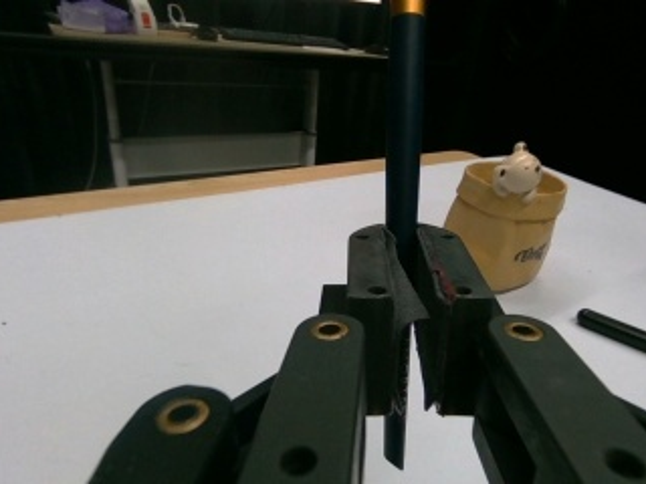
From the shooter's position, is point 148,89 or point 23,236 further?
point 148,89

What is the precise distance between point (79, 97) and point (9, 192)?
14.31 inches

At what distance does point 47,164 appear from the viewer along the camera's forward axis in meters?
1.49

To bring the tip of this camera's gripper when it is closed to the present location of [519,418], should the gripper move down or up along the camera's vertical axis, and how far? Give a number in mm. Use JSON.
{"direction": "down", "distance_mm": 17}

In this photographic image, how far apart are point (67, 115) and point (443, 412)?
1679 mm

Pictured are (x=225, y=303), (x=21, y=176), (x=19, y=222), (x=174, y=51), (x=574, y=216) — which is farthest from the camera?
(x=21, y=176)

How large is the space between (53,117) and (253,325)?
4.950 ft

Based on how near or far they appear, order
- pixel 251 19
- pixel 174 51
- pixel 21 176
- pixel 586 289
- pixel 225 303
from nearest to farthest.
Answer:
1. pixel 225 303
2. pixel 586 289
3. pixel 174 51
4. pixel 21 176
5. pixel 251 19

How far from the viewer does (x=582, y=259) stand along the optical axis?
367 millimetres

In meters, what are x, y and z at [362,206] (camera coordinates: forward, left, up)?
(0.434, -0.040, 0.035)

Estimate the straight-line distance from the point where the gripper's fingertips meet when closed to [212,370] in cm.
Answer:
14.9

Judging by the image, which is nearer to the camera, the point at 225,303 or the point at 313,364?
the point at 313,364

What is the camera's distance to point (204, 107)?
5.418 feet

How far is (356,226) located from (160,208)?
0.17 metres

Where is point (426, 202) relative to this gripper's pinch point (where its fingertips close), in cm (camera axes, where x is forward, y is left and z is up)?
(34.5, -9.2, 4.9)

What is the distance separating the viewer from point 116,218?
367mm

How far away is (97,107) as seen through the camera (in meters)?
1.47

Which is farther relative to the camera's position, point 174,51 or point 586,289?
point 174,51

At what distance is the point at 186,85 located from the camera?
1588mm

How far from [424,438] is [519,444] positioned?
5.70 inches

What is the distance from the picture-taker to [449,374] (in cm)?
7.8

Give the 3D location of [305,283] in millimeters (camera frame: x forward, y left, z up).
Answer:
(304, 11, -28)

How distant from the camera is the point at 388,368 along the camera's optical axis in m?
0.08

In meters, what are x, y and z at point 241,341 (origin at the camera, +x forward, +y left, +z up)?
(0.247, 0.045, -0.055)

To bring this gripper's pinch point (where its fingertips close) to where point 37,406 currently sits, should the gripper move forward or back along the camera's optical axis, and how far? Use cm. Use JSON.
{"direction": "forward", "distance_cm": 8.9}

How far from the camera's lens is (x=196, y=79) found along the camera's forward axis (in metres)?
1.60
